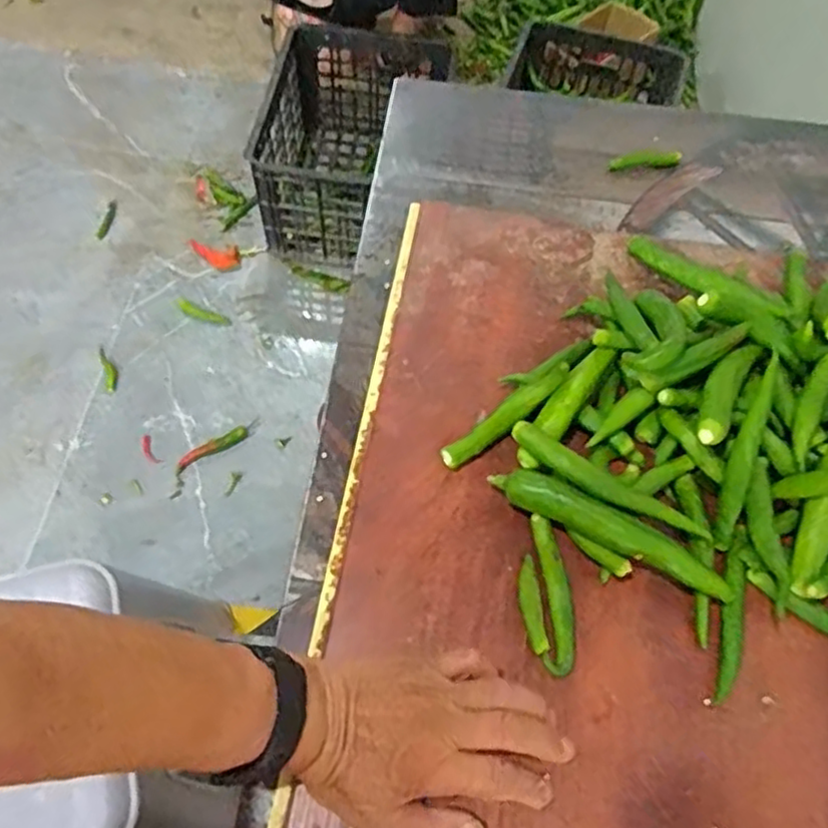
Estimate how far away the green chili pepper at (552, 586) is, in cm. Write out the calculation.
Edges: (547, 519), (563, 677)
Real size ≈ 10.4 cm
Size in the image = √((563 - 547)² + (677 - 519)²) = 159 px
Focal length ≈ 700 px
Distance from the camera = focal length · real size / size in the image = 700 · 10.4 / 159 = 45.8 cm
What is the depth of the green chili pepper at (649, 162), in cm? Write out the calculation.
Edges: (609, 162), (681, 158)
Real size ≈ 7.1 cm
Size in the image = √((681 - 609)² + (162 - 158)²) = 72 px
Distance from the camera = focal length · real size / size in the image = 700 · 7.1 / 72 = 69.0 cm
